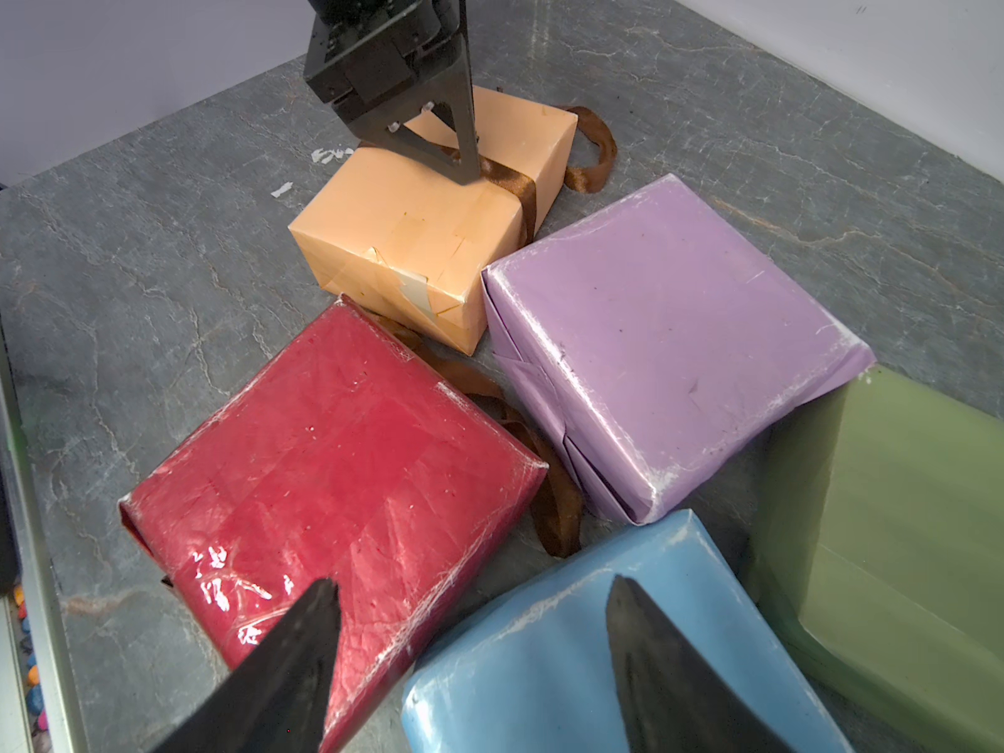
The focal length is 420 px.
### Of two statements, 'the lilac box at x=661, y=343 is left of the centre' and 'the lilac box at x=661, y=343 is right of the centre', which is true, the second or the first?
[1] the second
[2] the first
1

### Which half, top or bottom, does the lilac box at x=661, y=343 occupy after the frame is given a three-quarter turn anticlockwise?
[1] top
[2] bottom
2

